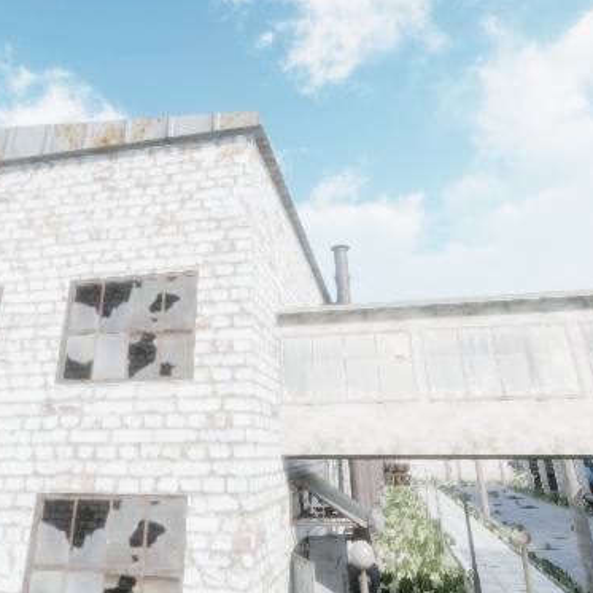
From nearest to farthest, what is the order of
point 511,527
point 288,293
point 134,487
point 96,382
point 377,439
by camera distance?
point 134,487 → point 96,382 → point 377,439 → point 288,293 → point 511,527

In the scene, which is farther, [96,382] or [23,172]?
[23,172]

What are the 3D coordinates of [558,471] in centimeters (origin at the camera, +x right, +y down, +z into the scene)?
(2528, 1636, 5537)

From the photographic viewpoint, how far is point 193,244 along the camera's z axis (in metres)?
10.4

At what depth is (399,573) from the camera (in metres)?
22.3

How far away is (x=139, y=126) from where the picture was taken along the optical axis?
1106 cm

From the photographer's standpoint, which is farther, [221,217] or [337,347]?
[337,347]

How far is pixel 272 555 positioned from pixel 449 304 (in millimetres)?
6203

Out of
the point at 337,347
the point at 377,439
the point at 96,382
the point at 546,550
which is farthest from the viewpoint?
the point at 546,550

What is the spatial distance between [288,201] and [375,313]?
14.0ft

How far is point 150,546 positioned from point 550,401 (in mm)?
13641

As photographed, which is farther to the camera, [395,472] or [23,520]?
[395,472]

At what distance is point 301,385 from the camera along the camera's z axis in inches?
605

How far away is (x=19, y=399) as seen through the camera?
10.1m

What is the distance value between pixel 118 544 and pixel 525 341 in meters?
14.6

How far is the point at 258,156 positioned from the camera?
11404mm

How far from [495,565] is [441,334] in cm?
1485

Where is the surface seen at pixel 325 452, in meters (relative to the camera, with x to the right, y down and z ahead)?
(0.54, 3.17, 11.53)

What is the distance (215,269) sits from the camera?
10160 mm

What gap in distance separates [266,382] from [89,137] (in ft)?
22.6

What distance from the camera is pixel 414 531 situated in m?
32.6

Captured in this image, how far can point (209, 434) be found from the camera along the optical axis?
936 centimetres

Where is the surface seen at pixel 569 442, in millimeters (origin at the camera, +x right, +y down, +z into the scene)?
(5225, 2691, 10887)
